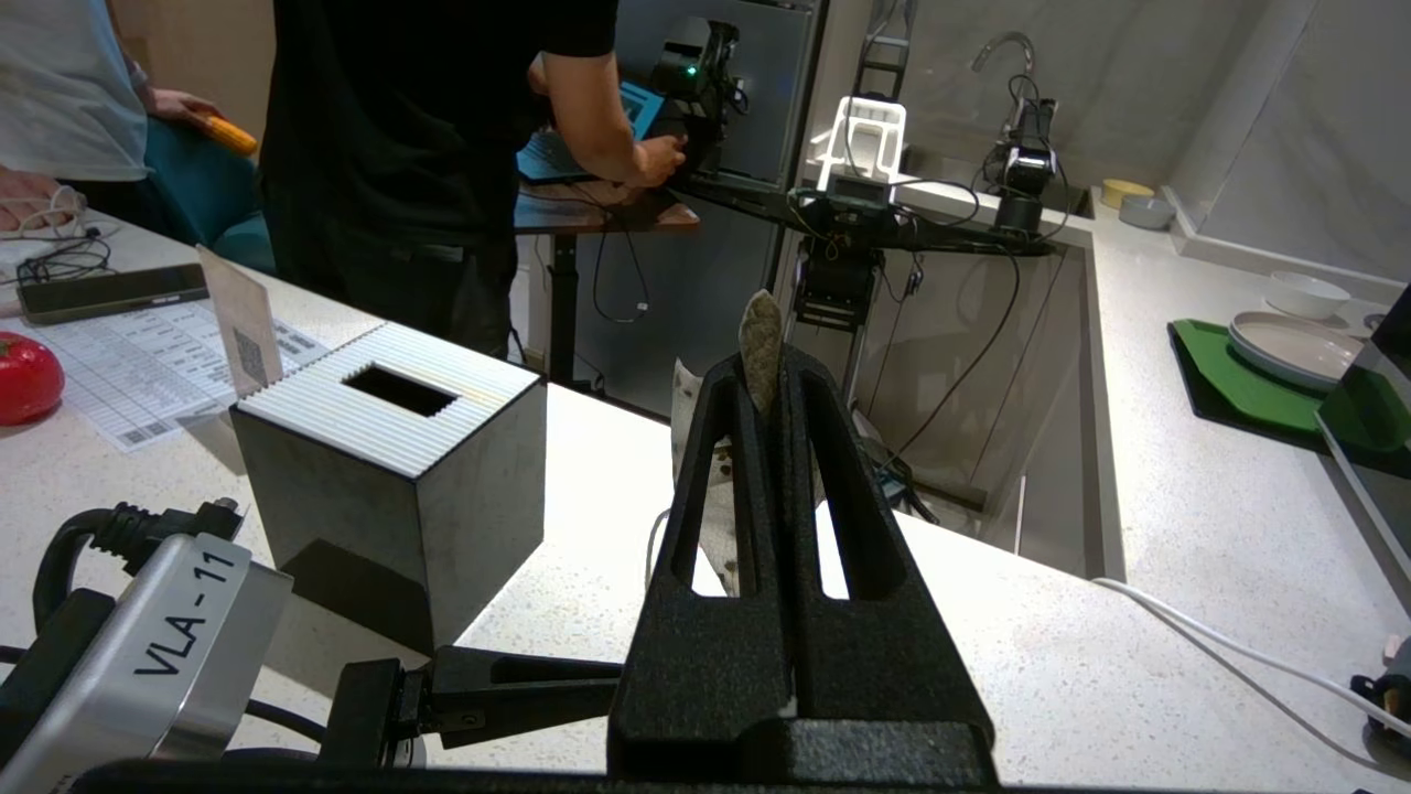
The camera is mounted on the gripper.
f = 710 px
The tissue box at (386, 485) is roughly 21.8 cm across.
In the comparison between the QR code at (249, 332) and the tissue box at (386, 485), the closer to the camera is the tissue box.
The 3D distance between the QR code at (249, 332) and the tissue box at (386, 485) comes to 27.9 cm.
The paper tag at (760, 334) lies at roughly 12.3 cm from the camera.
